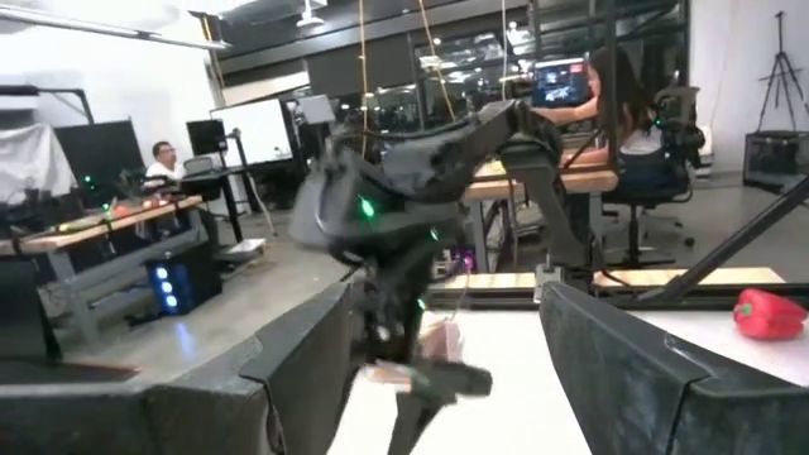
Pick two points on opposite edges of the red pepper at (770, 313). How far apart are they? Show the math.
Actual size ~ 6.5 cm
Edge pixels: (762, 338), (776, 296)
Size in the image = sqrt((776 - 762)**2 + (338 - 296)**2) = 44 px
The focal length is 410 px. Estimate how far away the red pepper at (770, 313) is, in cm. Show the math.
Depth = focal length * actual size / size in the image = 410 * 6.5 / 44 = 60.6 cm
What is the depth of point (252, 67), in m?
4.939
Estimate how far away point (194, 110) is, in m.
4.914
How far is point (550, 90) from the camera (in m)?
3.301
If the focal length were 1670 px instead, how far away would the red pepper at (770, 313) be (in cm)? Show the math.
Depth = focal length * actual size / size in the image = 1670 * 6.5 / 44 = 246.7 cm
